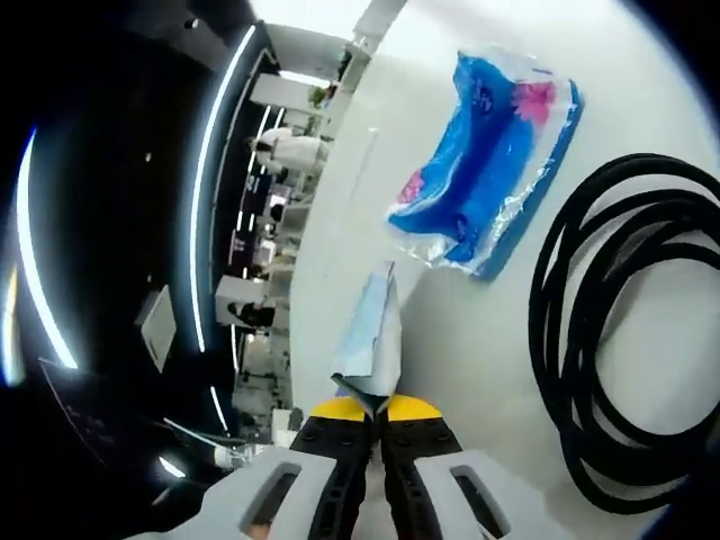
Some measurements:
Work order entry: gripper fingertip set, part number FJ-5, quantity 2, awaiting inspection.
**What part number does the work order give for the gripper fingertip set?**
Part number FJ-5

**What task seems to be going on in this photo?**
A gripper is holding a folded, pale paper-like item above a white table.

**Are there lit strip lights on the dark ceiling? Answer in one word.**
Yes

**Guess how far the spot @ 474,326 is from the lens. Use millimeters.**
119 mm

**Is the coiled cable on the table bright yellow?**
No, the coiled cable is black.

